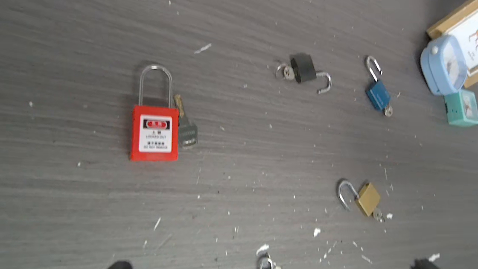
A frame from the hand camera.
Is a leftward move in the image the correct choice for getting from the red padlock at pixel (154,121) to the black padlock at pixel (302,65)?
no
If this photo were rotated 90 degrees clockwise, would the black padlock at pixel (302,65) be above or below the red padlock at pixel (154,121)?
below
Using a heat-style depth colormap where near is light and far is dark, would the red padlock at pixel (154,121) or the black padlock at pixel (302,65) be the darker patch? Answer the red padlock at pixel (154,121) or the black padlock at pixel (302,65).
the black padlock
